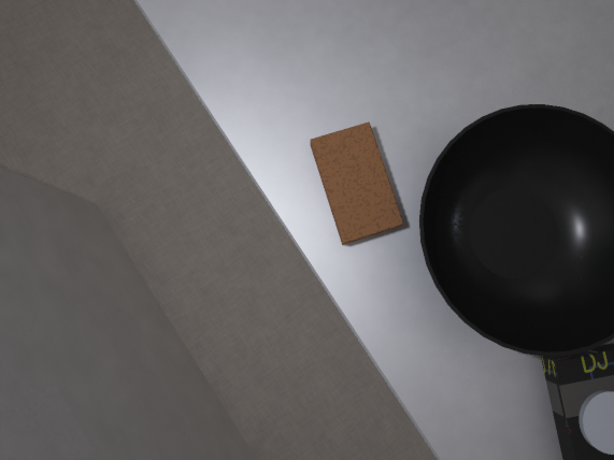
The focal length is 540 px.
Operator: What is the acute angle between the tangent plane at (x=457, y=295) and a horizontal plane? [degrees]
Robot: 59 degrees
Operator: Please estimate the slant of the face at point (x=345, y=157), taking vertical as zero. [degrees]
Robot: 90 degrees
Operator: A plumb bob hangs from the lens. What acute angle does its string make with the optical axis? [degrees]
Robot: 6 degrees
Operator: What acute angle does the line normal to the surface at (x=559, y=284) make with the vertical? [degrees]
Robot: 36 degrees
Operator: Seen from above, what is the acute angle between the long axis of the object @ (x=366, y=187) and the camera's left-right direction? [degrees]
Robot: 73 degrees
